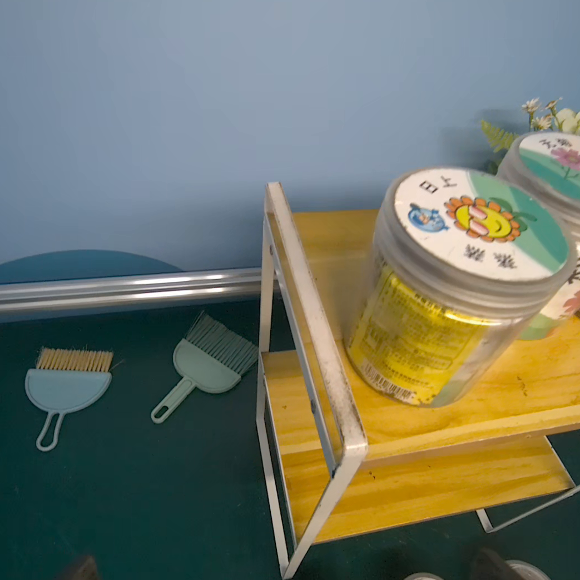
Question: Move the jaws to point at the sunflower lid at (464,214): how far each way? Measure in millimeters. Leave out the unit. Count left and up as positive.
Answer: -77, +62

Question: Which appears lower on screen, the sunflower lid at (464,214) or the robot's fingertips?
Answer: The robot's fingertips

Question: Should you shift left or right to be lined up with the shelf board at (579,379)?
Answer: right

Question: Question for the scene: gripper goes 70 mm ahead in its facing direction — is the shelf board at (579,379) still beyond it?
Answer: Yes

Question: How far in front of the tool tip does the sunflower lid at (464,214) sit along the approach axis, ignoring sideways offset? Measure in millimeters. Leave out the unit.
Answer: 104

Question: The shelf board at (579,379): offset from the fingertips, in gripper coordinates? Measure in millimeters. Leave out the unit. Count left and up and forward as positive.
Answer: -182, -34, +134

